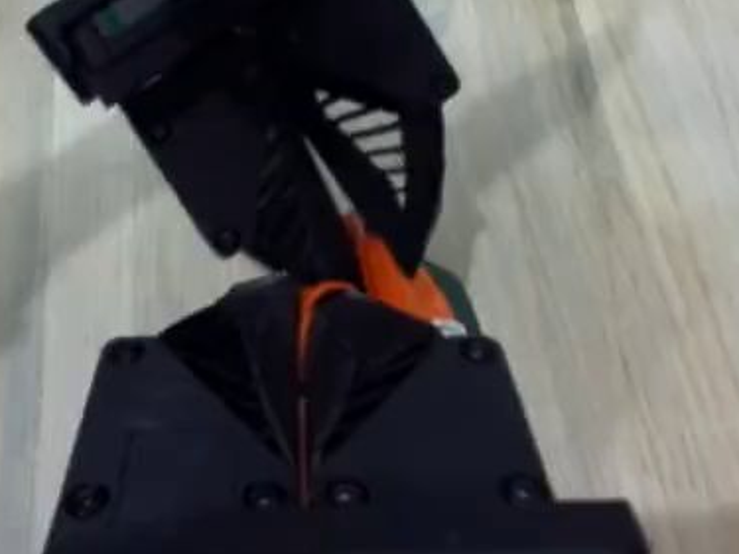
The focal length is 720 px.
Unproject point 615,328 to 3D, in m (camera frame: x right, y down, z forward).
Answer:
(0.099, 0.020, 0.305)

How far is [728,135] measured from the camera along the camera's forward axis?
32.3 cm

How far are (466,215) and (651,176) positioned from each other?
7.9 centimetres

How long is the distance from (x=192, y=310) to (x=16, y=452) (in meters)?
0.103

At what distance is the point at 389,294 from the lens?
23.1cm

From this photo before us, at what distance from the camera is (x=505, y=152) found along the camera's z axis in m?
0.334

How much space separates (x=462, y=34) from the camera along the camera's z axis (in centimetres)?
35.5

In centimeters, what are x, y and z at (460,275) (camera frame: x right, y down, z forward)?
(3.9, -0.1, 31.9)

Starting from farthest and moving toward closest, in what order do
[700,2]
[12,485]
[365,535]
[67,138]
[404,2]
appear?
[67,138] > [700,2] > [12,485] > [404,2] > [365,535]

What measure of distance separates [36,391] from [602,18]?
31.9cm

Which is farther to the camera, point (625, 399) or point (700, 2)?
point (700, 2)

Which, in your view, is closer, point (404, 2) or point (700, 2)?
point (404, 2)

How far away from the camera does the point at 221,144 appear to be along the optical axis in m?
0.195

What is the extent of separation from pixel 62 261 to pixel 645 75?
290 mm

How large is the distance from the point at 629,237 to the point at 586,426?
8.2cm

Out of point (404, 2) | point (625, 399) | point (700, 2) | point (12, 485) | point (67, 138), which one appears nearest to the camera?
point (404, 2)

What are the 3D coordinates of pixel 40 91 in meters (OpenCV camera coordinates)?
(-0.183, -0.103, 0.380)

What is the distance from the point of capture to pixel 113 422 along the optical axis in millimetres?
126

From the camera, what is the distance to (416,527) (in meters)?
0.105

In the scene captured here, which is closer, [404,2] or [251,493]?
[251,493]

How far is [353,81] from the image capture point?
0.204 m

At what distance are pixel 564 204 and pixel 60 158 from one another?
0.253 m

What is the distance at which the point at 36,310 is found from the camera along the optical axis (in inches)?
13.42
